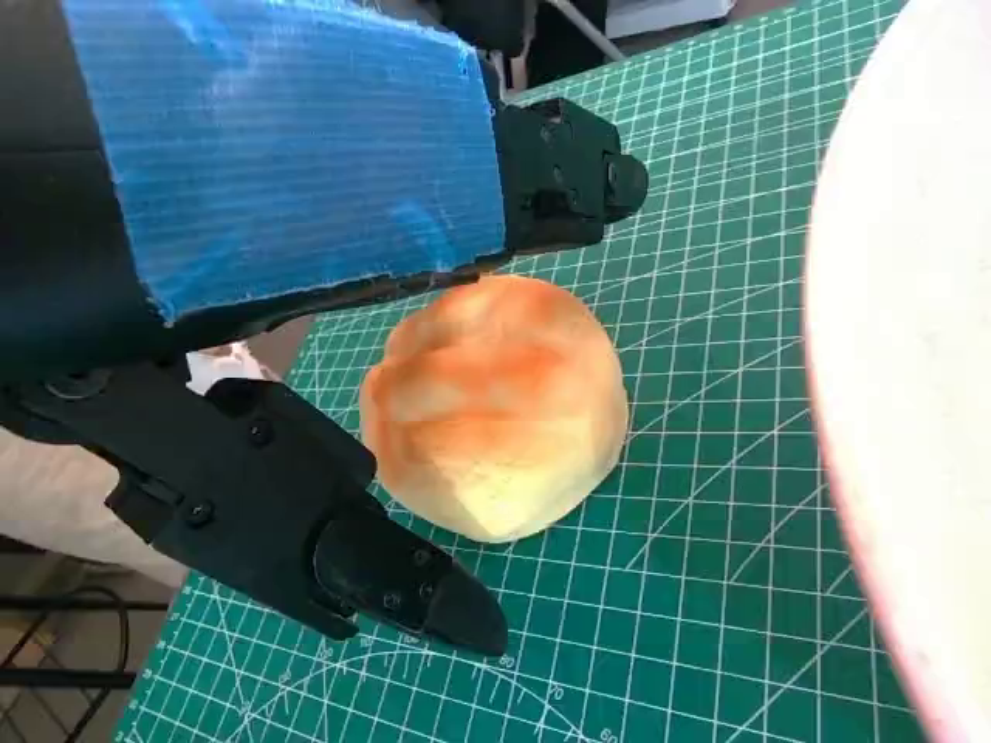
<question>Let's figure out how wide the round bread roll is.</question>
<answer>Around 7.1 cm, I'd say.</answer>
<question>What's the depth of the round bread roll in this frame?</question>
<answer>The round bread roll sits about 14.6 cm away.</answer>
